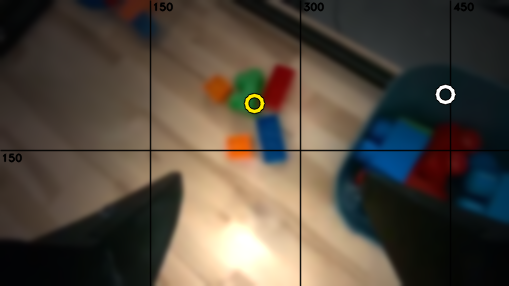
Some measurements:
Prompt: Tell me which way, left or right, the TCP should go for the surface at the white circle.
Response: right

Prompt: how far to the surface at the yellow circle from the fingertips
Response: about 10.3 inches

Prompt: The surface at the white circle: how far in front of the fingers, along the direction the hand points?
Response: about 6.9 inches

